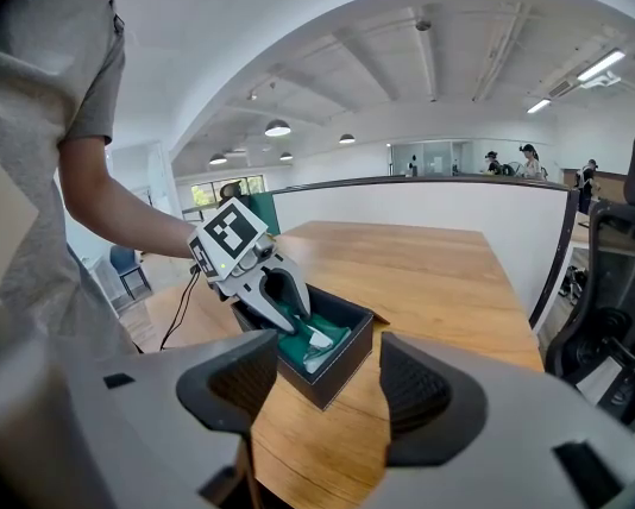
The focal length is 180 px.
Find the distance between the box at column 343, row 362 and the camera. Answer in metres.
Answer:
about 0.206 metres
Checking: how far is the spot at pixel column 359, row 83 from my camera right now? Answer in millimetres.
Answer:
about 3239 millimetres
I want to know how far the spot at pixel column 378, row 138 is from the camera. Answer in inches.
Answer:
about 193.3 inches
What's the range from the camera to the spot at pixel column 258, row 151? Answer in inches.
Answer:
about 220.9 inches
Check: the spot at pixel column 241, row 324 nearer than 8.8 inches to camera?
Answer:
no
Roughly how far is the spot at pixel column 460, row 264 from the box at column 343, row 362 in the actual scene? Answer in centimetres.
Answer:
about 49.4 centimetres
